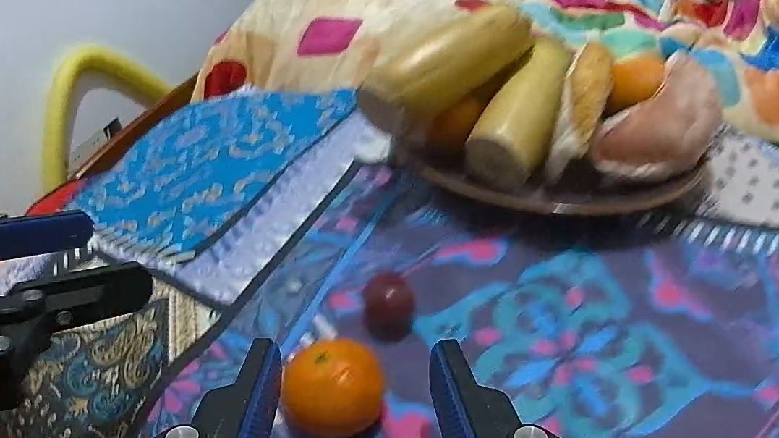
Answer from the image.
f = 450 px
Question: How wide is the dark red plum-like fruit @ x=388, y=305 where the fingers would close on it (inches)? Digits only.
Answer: 0.8

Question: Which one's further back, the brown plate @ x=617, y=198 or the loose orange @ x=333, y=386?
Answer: brown plate

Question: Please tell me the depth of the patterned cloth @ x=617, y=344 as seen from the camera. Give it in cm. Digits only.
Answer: 14.3

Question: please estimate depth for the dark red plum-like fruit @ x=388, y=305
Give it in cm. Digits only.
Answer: 16.3

